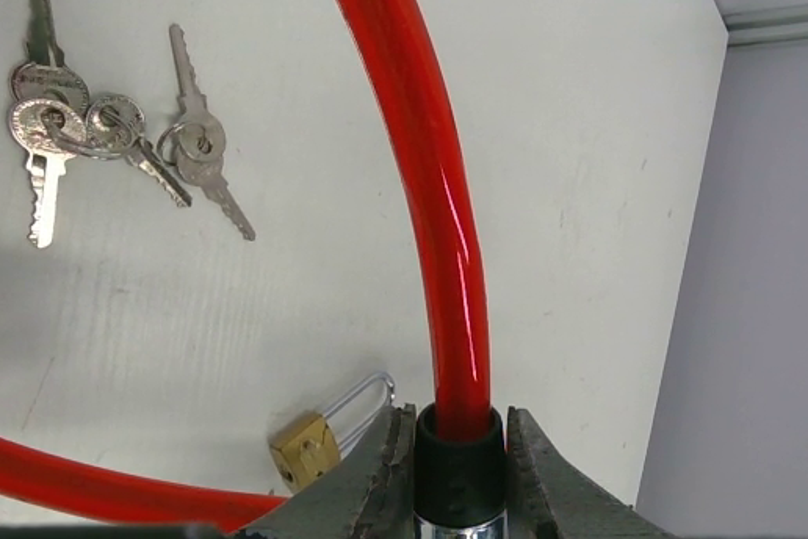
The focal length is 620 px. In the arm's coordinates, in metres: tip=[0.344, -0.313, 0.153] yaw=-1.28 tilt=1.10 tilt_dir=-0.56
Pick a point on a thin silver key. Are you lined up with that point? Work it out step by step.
Thin silver key: at (44, 75)
Spot straight below the gripper: (165, 346)
Error right in the picture ≈ -0.028 m
Error up in the picture ≈ 0.089 m
Picture right, in the arm's axes = (cos(yaw), sin(yaw)) = (cos(-1.28), sin(-1.28)) = (0.287, -0.958)
Picture up, in the arm's axes = (-sin(yaw), cos(yaw)) = (0.958, 0.287)
Move = error right × picture right + error up × picture up = -0.028 × (0.287, -0.958) + 0.089 × (0.958, 0.287) = (0.077, 0.052) m
Goal = tip + move = (0.344, -0.313) + (0.077, 0.052) = (0.421, -0.261) m
Length of the move = √(0.077² + 0.052²) = 0.093 m
Lined up (within 0.02 m)? 0.093 ≥ 0.02, so no
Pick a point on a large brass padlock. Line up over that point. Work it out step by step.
Large brass padlock: at (304, 450)
Spot straight below the gripper: (165, 346)
Error right in the picture ≈ 0.050 m
Error up in the picture ≈ -0.056 m
Picture right, in the arm's axes = (cos(yaw), sin(yaw)) = (cos(-1.28), sin(-1.28)) = (0.287, -0.958)
Picture up, in the arm's axes = (-sin(yaw), cos(yaw)) = (0.958, 0.287)
Move = error right × picture right + error up × picture up = 0.050 × (0.287, -0.958) + (-0.056) × (0.958, 0.287) = (-0.039, -0.064) m
Goal = tip + move = (0.344, -0.313) + (-0.039, -0.064) = (0.305, -0.377) m
Length of the move = √((-0.039)² + (-0.064)²) = 0.075 m
Lined up before moving (within 0.02 m)? 0.075 ≥ 0.02, so no
